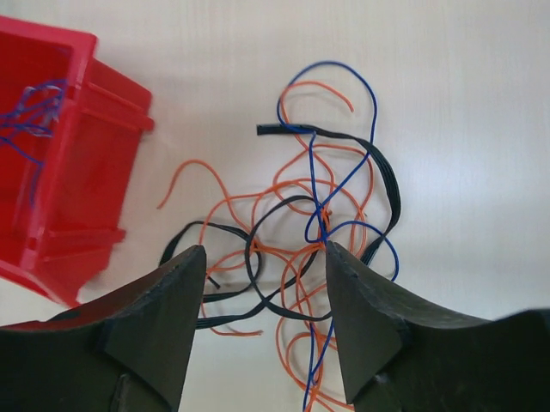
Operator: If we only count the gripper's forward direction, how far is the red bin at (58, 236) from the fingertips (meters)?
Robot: Approx. 0.034 meters
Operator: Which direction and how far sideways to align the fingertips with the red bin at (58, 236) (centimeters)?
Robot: Left 12.3 centimeters
